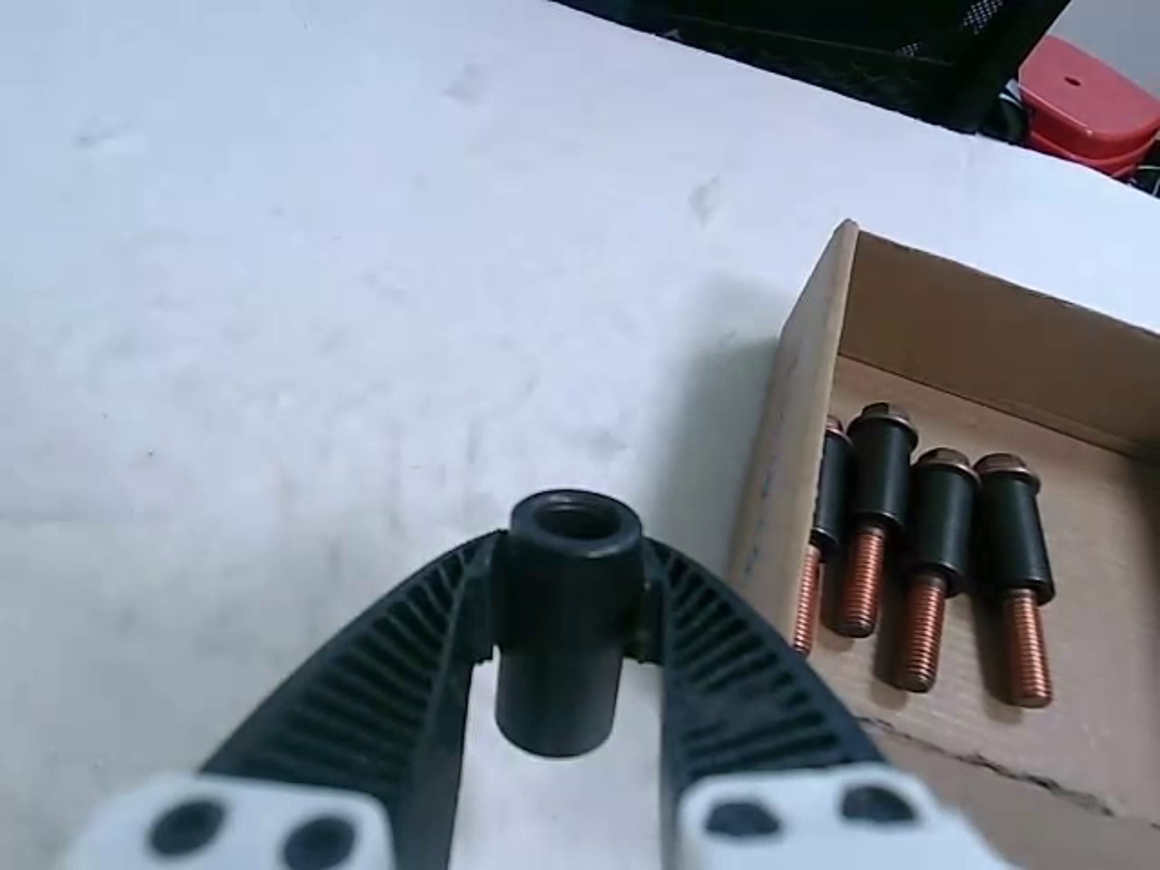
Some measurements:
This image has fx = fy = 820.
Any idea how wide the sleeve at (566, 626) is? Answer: 23 millimetres
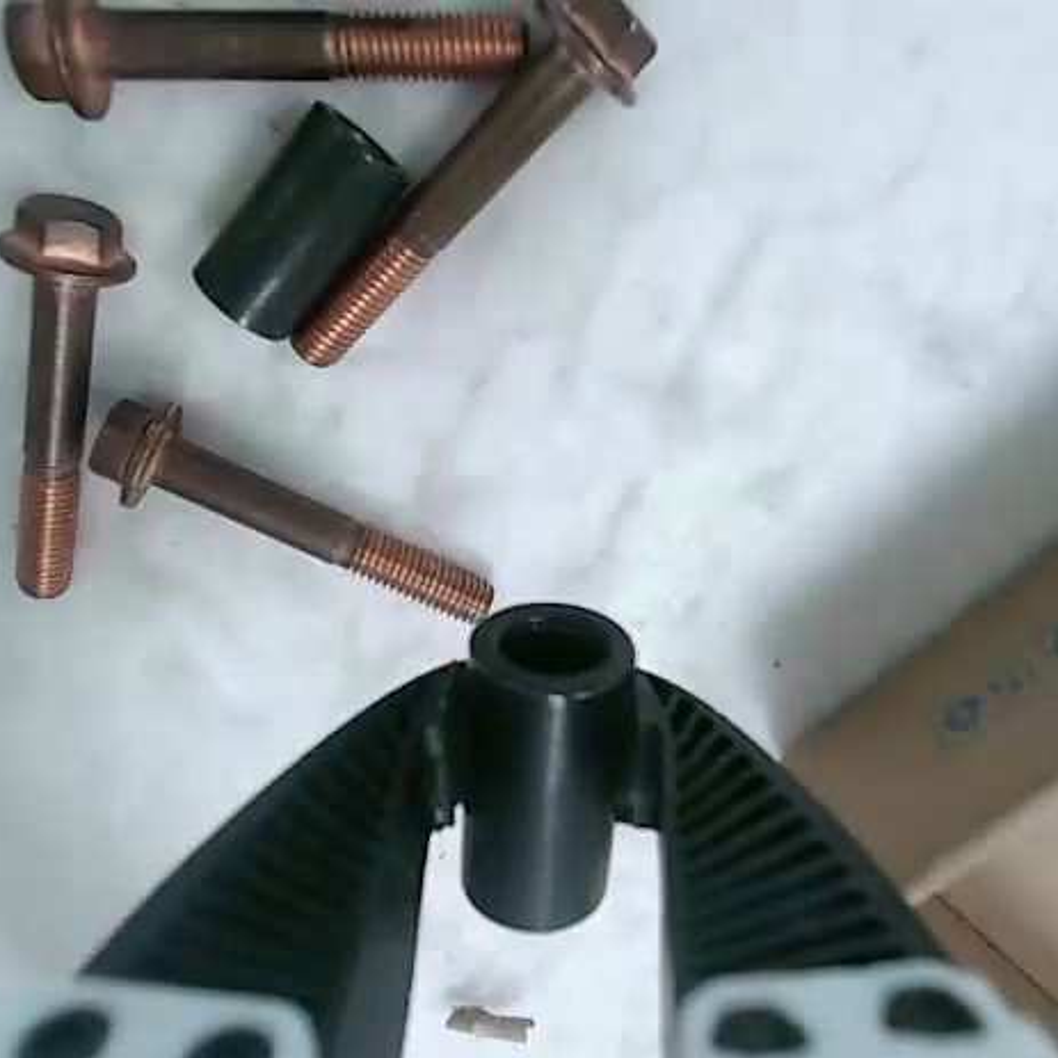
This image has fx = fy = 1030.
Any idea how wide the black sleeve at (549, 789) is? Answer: 27 millimetres
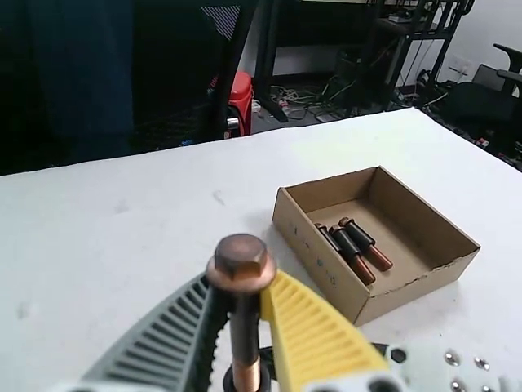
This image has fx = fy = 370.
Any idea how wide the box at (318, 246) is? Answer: 173 millimetres
